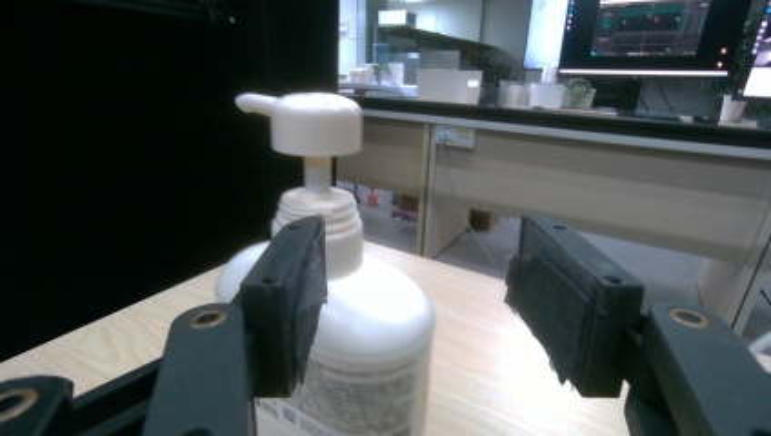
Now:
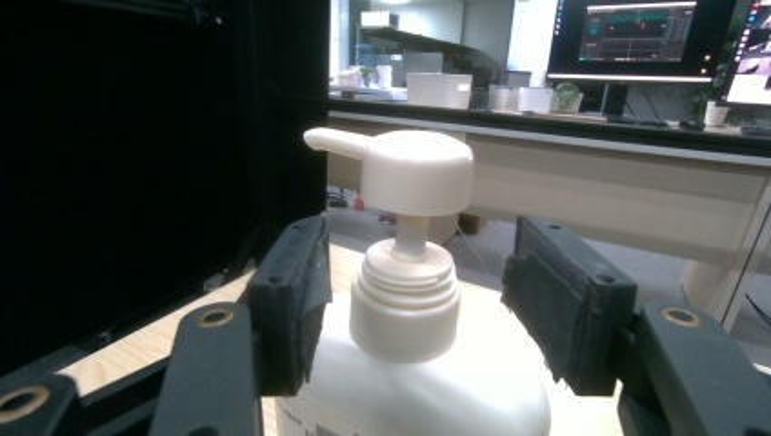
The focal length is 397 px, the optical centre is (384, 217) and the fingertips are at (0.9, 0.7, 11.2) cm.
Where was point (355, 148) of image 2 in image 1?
[268, 105]
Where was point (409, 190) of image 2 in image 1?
[306, 135]
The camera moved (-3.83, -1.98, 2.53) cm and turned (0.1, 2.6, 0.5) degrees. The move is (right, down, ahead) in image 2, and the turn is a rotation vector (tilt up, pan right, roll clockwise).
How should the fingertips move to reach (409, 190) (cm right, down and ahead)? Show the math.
Match in image 1: (306, 135)
Lens distortion: small
Without the rotation = (306, 135) rotated by (-0.1, -2.6, -0.5) degrees = (286, 136)
Disparity in x = 286 - 409 = -123 px
Pixels from centre = 286 - 384 = -98 px
Depth = (focal length * move right - pixels from centre * move ahead) / disparity = (397 * (-3.83) - (-98) * 2.53) / (-123) = (-1520.51 - (-247.94)) / (-123) = -1272.57 / (-123) = 10.3 cm
Right of the camera = (x - centre x) * depth / focal length = (409 - 384) * 10.3 / 397 = 0.6 cm
Down from the camera = (y - centre y) * depth / focal length = (190 - 217) * 10.3 / 397 = -0.7 cm
Offset = (right, down, depth) - fingertips = (0.6, -0.7, 10.3) - (0.9, 0.7, 11.2) = (-0.3, -1.4, -0.9) cm
Between the fingers? maybe
